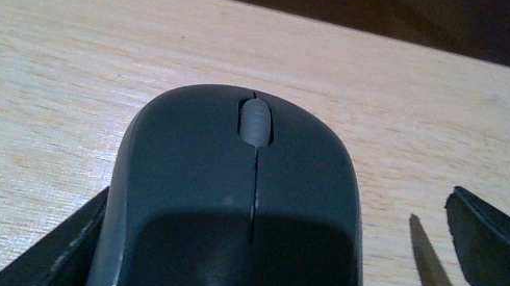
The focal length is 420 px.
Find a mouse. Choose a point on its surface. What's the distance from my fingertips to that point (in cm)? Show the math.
Where the fingertips would meet: pixel (279, 204), depth: about 10.0 cm
Mouse: pixel (229, 252), depth: about 7.4 cm
Ahead = object depth - fingertip depth = 7.4 - 10.0 = -2.6 cm
Right of the fingertips: about -1.1 cm
Down from the fingertips: about 0.3 cm
Straight-line distance = sqrt(ahead^2 + right^2 + down^2) = sqrt((-2.6)^2 + (-1.1)^2 + 0.3^2) = 2.8 cm
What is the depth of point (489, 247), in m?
0.085
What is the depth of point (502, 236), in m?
0.081
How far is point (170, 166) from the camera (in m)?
0.083
